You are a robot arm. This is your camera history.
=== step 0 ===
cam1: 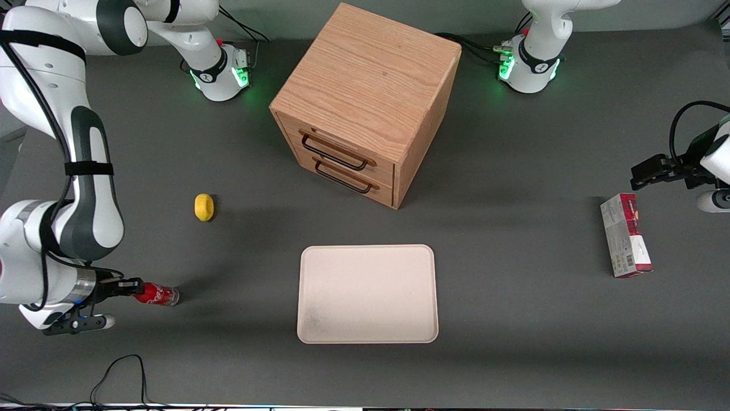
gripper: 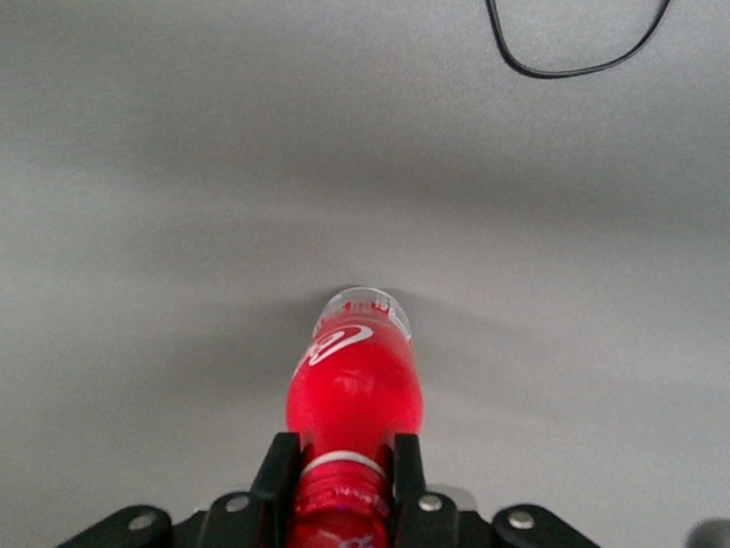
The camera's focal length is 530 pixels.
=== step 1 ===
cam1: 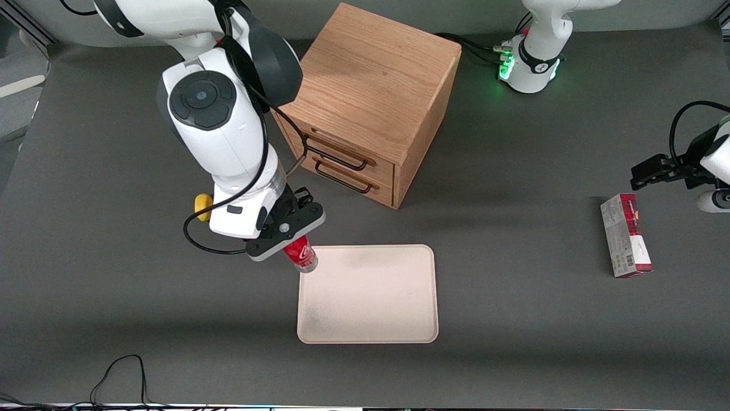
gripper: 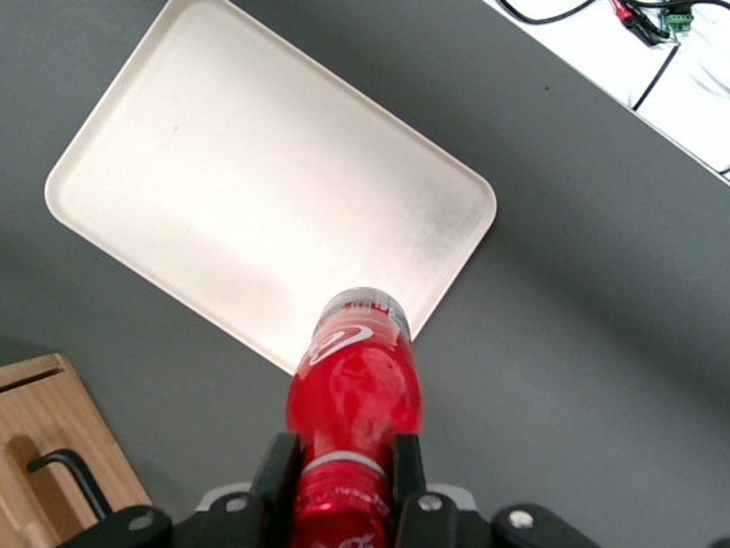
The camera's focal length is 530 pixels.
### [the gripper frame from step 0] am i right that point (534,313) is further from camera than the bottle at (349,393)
Yes.

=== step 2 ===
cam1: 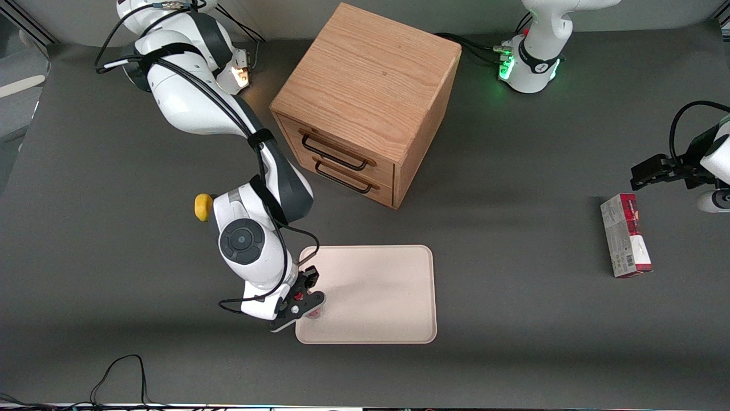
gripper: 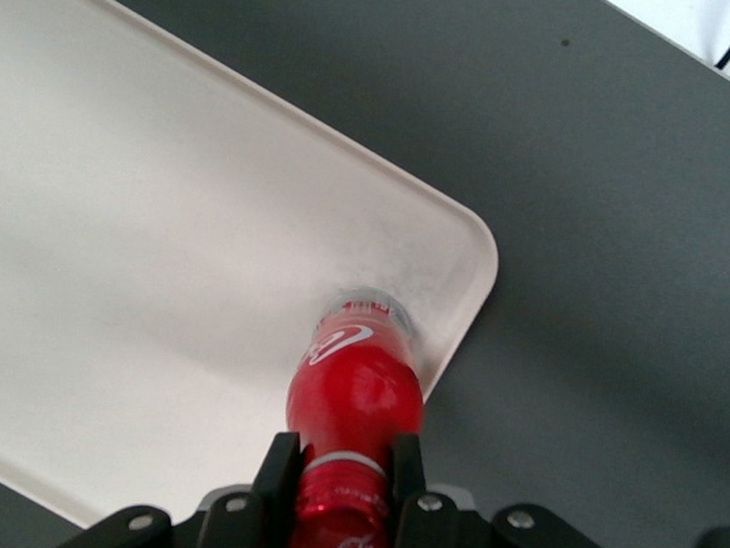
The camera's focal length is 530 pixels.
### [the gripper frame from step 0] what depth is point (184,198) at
308 mm.

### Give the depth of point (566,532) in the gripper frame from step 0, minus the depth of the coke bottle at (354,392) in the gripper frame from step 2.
-69 mm.

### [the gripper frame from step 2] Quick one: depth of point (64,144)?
306 mm.

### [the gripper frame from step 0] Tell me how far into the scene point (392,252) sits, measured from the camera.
312 mm.

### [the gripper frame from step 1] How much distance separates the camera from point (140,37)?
520 mm.

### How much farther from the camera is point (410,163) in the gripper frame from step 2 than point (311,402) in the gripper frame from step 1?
148 mm.

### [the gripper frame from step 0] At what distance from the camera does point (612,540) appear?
342 mm.

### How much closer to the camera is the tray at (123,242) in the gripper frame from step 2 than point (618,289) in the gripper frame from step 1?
233 mm.

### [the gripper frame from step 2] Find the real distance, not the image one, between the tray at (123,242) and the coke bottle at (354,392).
205 mm.

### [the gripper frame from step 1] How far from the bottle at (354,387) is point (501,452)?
429 mm.

